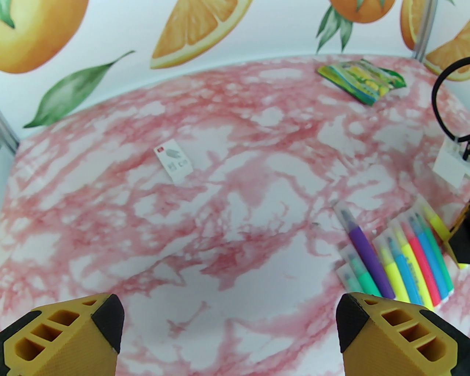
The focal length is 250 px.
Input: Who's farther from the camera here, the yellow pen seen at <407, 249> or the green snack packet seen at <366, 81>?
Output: That would be the green snack packet.
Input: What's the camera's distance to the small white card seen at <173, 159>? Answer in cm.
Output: The small white card seen at <173, 159> sits about 29.8 centimetres away.
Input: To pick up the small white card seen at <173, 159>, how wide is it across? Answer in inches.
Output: I'd put it at 1.2 inches.
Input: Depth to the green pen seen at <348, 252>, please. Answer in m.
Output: I'd say 0.228 metres.
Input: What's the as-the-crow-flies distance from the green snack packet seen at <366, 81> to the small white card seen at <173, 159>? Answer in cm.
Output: Around 35.5 centimetres.
